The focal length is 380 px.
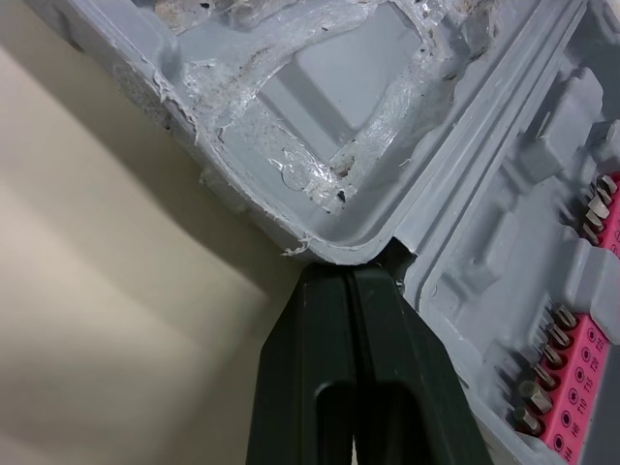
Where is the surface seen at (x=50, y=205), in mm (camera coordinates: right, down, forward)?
(-56, -6, 83)

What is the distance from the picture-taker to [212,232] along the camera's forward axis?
0.096 meters

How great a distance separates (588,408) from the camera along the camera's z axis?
0.119m

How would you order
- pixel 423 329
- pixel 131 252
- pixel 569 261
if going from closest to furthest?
pixel 423 329 → pixel 131 252 → pixel 569 261

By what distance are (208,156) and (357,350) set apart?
1.80 inches

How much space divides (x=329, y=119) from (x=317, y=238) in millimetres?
45

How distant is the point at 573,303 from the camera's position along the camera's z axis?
0.130 m

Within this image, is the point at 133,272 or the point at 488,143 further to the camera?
the point at 488,143

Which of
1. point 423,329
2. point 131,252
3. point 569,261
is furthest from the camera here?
point 569,261

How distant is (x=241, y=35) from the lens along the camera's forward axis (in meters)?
0.100

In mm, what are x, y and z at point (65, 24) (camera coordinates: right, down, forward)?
(-49, -42, 76)

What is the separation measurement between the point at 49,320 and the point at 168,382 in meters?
0.028

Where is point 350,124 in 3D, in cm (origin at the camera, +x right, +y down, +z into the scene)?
(1.2, -3.2, 11.2)

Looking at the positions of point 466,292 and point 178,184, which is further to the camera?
point 466,292

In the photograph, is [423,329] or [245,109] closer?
[423,329]

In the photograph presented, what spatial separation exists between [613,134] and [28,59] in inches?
8.31

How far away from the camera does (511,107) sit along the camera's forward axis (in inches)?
5.10

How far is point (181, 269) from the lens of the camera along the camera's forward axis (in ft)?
0.301

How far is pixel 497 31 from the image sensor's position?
143 mm

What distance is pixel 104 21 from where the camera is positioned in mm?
68

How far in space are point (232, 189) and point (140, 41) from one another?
0.108ft

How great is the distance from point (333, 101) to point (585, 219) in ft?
0.386

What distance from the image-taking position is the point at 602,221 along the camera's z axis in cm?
15.1
